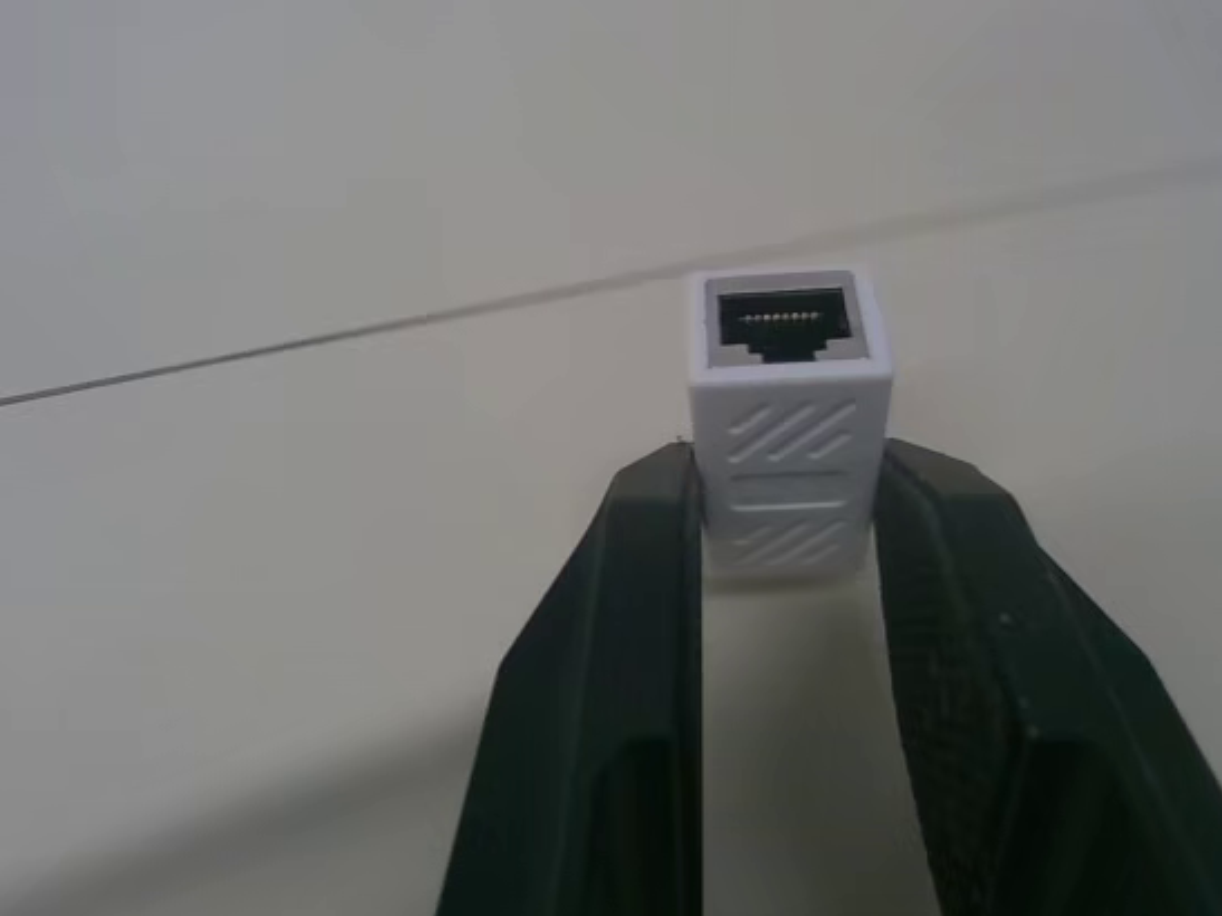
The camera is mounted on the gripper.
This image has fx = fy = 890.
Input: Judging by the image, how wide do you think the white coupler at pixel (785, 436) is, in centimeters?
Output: 2.0 cm
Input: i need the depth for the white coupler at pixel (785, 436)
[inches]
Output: 3.6 in
